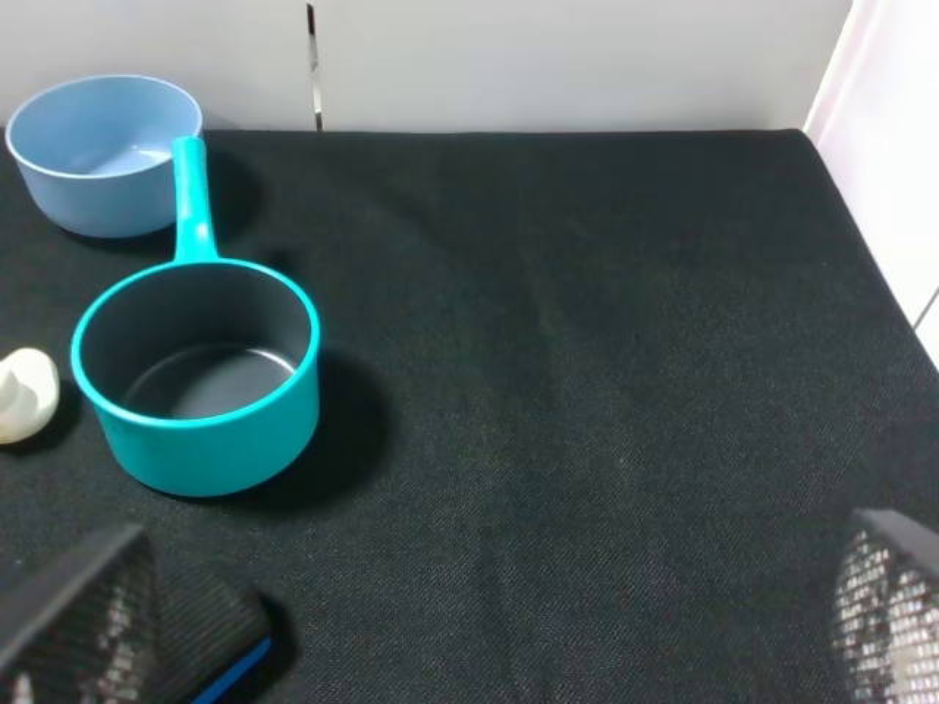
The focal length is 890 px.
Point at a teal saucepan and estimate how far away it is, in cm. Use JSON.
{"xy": [194, 352], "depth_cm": 49.6}
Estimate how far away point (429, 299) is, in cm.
54.1
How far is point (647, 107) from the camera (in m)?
0.70
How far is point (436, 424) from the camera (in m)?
0.48
